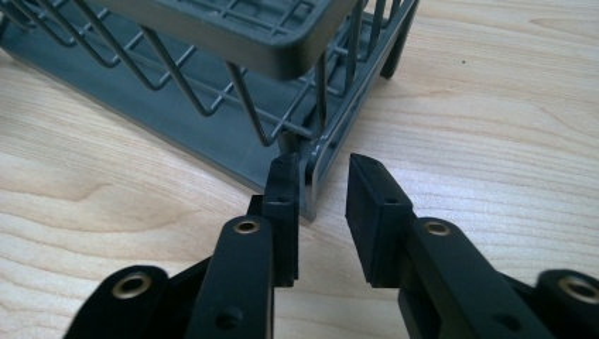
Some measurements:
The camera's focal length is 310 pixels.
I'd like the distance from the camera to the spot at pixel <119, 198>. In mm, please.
about 155 mm
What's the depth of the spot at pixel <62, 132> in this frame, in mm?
about 175 mm
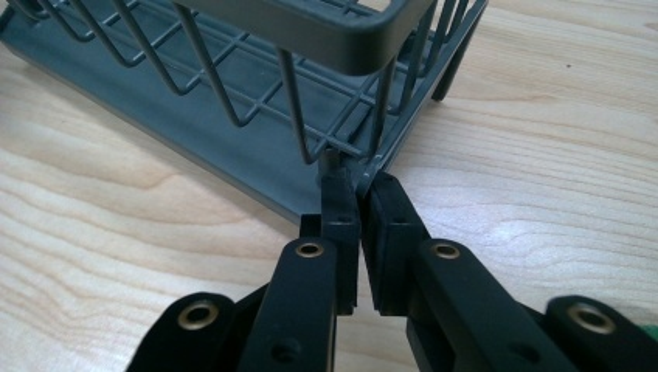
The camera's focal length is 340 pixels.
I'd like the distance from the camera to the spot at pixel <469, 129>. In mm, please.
about 163 mm
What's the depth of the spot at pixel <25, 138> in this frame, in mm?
about 180 mm
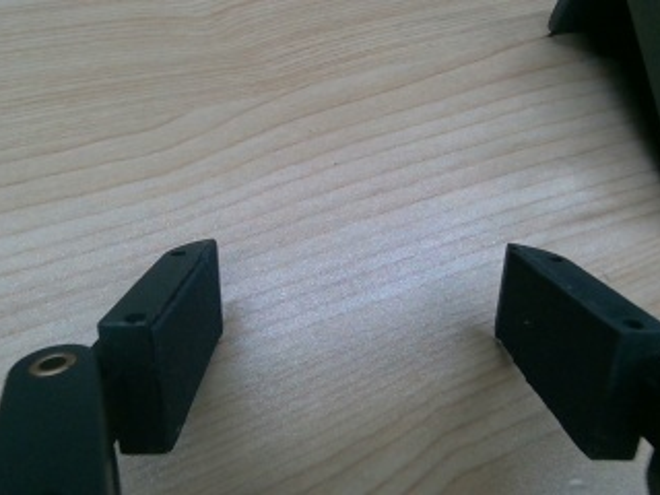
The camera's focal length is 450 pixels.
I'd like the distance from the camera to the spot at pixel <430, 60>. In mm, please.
about 160 mm
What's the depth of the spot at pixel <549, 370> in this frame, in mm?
about 80 mm
